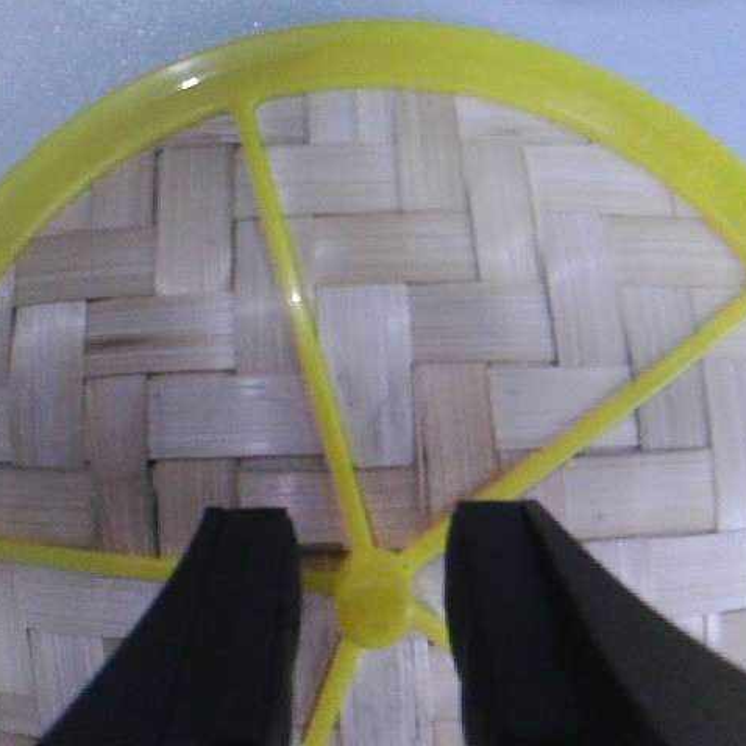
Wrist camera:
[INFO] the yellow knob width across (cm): 1.3
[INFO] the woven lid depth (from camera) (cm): 14.7
